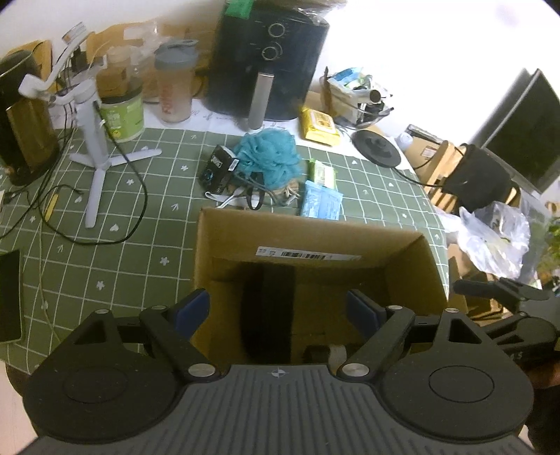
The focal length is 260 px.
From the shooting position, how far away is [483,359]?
0.168ft

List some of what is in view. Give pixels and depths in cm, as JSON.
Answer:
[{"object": "open box", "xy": [224, 242], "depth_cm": 27.2}, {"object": "teal pouf", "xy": [270, 158], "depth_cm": 41.3}, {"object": "counter", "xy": [123, 273], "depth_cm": 33.4}]

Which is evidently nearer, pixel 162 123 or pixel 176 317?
pixel 176 317

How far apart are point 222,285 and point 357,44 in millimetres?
898

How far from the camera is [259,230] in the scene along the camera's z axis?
261 millimetres

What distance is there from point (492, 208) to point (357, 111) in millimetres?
530

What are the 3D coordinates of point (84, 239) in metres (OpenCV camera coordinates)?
(-0.315, 0.010, 0.340)

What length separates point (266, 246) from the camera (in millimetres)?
283

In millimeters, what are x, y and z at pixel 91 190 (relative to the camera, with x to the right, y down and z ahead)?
(-328, -76, 369)

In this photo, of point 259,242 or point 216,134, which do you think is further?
point 216,134

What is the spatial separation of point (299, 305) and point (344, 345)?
93 millimetres

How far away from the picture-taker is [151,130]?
0.505 meters

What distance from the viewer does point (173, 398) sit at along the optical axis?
0.154 ft

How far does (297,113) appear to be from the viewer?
0.628 metres

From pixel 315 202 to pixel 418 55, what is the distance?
809 mm

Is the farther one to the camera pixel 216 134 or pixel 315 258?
pixel 216 134

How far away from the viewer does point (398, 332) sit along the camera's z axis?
0.254ft

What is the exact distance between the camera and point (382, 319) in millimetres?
100
